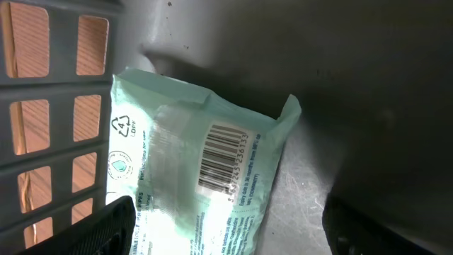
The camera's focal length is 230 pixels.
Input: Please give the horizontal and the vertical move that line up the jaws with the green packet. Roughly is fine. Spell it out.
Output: One centimetre left, then three centimetres up.
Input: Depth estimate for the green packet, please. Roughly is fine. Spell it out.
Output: Eight centimetres.
